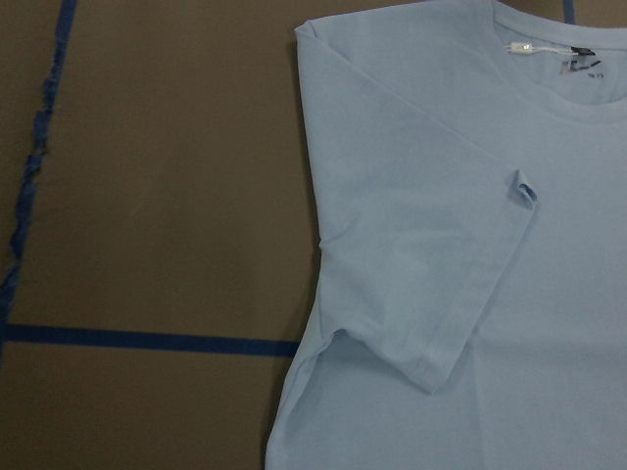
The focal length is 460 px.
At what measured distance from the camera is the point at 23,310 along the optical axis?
26.8cm

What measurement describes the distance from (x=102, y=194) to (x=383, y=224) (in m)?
0.186

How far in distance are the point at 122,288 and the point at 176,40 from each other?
0.599 ft

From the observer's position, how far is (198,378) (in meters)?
0.273

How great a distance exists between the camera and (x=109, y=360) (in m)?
0.268

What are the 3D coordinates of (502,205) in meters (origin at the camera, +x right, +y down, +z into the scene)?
(0.137, -0.024, 0.333)

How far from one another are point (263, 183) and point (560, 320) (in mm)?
225

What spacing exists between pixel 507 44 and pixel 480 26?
2.7cm

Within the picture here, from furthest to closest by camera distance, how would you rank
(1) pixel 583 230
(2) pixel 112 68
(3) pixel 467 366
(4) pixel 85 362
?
(1) pixel 583 230, (2) pixel 112 68, (3) pixel 467 366, (4) pixel 85 362

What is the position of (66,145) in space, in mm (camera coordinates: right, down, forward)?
(-163, -61, 298)

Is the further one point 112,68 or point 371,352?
point 112,68

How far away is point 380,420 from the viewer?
279 mm

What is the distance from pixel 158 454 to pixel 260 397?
0.065 m

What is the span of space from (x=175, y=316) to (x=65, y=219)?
9.3 cm

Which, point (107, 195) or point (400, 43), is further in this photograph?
point (400, 43)

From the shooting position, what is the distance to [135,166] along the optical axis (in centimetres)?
30.1

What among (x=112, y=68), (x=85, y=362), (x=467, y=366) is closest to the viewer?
(x=85, y=362)

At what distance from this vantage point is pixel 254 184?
1.018ft

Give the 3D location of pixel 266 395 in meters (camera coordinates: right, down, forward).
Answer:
(-0.028, 0.095, 0.276)

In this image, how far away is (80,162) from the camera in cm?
29.7

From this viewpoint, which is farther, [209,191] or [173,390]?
[209,191]

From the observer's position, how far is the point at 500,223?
0.328 meters

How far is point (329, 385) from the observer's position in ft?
0.919
